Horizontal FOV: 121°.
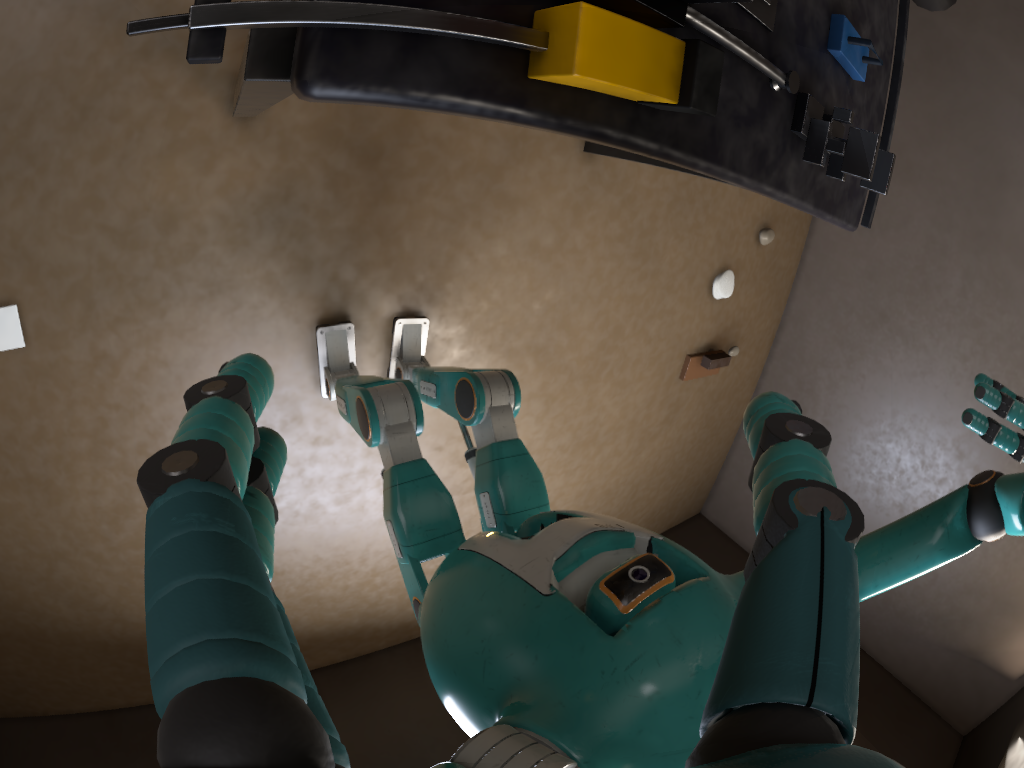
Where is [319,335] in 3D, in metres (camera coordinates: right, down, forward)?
(-0.463, -0.117, 1.096)

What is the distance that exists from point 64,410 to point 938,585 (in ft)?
11.797

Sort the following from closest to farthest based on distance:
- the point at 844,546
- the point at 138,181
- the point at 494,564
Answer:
the point at 844,546, the point at 494,564, the point at 138,181

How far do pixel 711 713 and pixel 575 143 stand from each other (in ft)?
4.599

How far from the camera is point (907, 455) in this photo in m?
1.886

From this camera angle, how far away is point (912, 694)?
1.714 meters

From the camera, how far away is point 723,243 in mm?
1829

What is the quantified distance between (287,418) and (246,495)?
3.929 ft

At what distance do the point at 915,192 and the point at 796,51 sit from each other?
2120mm

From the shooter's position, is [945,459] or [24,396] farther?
[945,459]

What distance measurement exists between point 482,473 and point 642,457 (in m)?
1.545

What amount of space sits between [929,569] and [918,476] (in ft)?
6.882

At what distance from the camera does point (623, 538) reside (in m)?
0.588

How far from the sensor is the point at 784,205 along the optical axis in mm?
1973

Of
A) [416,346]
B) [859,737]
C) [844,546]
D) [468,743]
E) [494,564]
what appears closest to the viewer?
[844,546]

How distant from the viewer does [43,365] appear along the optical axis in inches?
28.69

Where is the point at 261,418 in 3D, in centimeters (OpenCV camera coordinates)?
(-64.5, 8.9, 112.8)

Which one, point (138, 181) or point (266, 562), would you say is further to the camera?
point (138, 181)

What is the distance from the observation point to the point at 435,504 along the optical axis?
769 mm

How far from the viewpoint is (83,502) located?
90.4 centimetres

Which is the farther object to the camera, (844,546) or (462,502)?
(462,502)

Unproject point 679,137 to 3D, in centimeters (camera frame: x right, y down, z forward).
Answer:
(15.5, -22.9, 39.0)

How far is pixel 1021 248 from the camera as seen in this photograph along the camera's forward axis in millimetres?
1239
